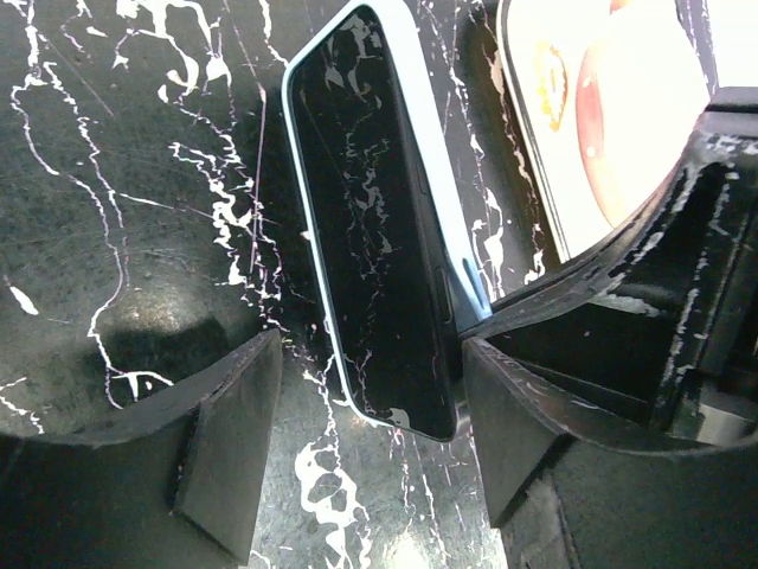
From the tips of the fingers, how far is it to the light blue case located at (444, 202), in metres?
about 0.052 metres
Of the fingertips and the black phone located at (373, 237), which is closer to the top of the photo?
the black phone located at (373, 237)
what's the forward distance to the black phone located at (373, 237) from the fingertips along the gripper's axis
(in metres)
about 0.037 metres
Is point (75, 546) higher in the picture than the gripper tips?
no
